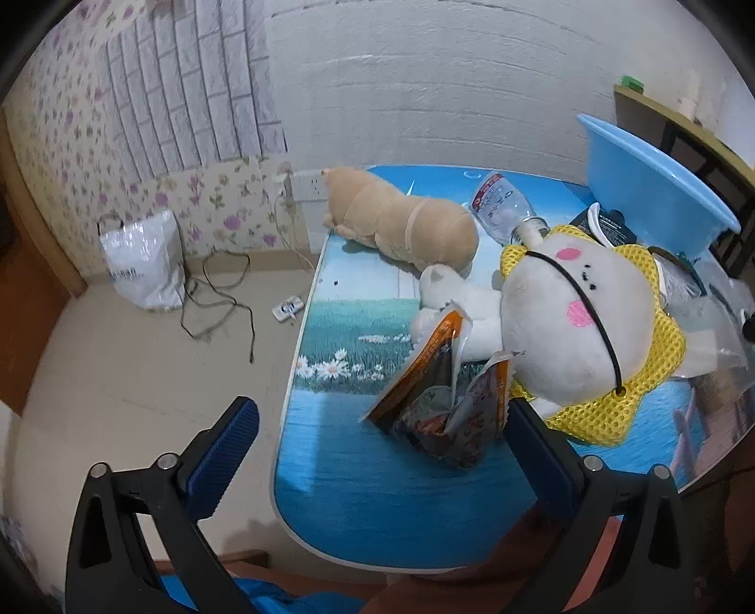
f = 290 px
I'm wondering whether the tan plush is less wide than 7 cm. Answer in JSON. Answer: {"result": true}
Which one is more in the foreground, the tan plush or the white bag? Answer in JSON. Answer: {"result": "tan plush"}
